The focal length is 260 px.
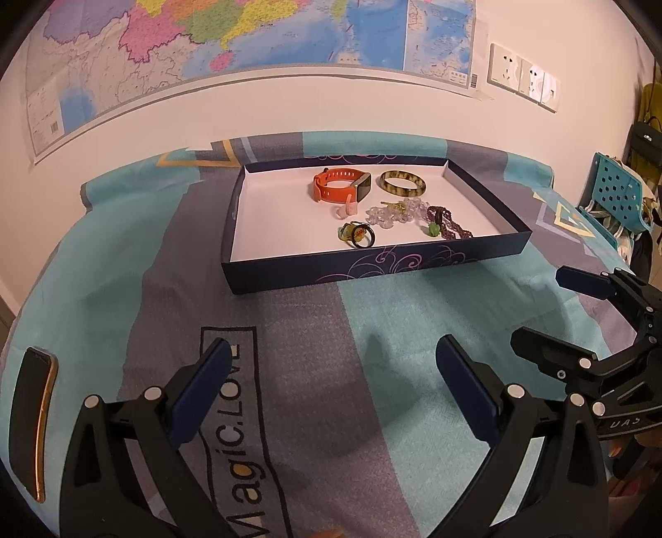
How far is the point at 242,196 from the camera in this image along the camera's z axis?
0.270 m

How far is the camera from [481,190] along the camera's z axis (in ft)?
0.923

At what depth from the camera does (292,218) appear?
0.251m

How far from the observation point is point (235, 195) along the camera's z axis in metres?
0.238

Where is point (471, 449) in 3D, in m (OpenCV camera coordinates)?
(0.080, 0.106, 0.103)

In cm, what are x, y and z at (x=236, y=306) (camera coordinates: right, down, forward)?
(-7.0, 2.9, 17.4)

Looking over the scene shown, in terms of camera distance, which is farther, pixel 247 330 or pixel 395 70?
pixel 395 70

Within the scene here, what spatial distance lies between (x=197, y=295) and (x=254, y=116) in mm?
293

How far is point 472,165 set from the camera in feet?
1.366

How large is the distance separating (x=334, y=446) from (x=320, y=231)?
7.09 inches

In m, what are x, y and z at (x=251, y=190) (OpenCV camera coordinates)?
(-0.101, -0.095, 0.294)

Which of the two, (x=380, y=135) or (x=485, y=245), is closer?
(x=485, y=245)

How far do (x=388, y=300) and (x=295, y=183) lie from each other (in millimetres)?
198

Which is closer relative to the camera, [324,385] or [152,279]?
[324,385]

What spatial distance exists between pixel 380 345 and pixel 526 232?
195mm

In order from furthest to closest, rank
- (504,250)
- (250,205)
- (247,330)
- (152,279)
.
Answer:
(250,205)
(504,250)
(152,279)
(247,330)

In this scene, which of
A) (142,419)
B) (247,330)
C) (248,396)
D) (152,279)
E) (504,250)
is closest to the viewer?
(142,419)

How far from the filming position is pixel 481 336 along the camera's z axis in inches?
6.30

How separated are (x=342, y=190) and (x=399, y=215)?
0.065 metres

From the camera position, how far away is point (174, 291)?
0.178 m

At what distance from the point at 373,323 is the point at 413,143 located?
342mm

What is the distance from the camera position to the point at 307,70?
29.2cm

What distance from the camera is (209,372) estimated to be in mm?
84
